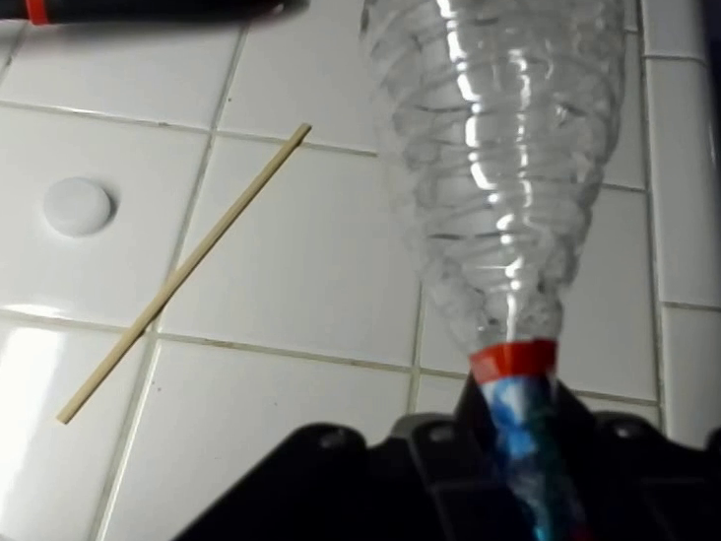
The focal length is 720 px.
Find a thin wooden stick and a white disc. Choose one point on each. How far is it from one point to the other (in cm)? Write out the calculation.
Thin wooden stick: pixel (184, 272), depth ≈ 32.9 cm
White disc: pixel (78, 209), depth ≈ 34.3 cm
Difference in the image plane ≈ 6.2 cm
Depth difference = 34.3 - 32.9 = 1.4 cm
Straight-line distance = √(difference in the image plane² + depth difference²) = √(6.2² + 1.4²) = 6.4 cm
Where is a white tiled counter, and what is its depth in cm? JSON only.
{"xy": [284, 279], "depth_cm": 33.0}
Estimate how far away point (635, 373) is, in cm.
31.4
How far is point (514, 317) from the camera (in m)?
0.138
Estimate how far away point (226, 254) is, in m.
0.335
